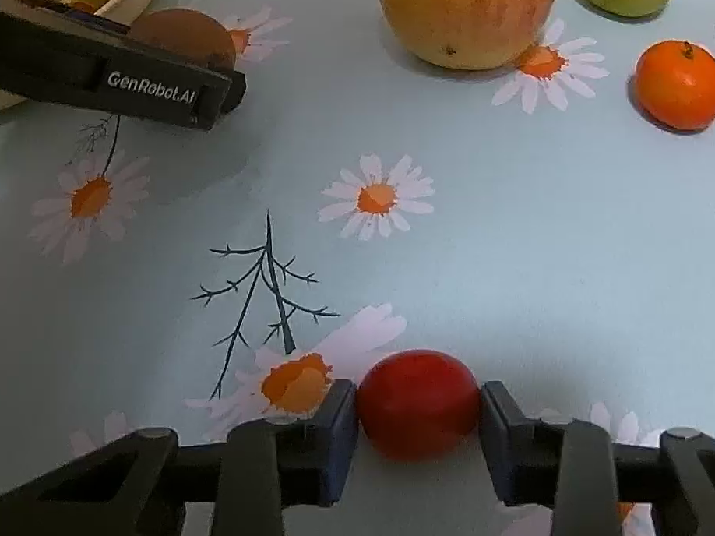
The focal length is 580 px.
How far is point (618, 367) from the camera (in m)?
0.171
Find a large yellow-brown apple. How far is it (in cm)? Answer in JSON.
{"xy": [465, 1], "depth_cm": 19.6}
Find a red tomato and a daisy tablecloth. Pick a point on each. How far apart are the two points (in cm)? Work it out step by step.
Red tomato: at (418, 406), depth ≈ 12.8 cm
Daisy tablecloth: at (484, 215), depth ≈ 20.3 cm
Gap across the image ≈ 5.4 cm
Depth gap = 20.3 - 12.8 = 7.5 cm
Total distance = √(gap across the image² + depth gap²) = √(5.4² + 7.5²) = 9.2 cm
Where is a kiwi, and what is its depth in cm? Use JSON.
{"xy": [188, 36], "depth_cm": 21.6}
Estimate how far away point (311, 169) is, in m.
0.220
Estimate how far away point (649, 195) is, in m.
0.202
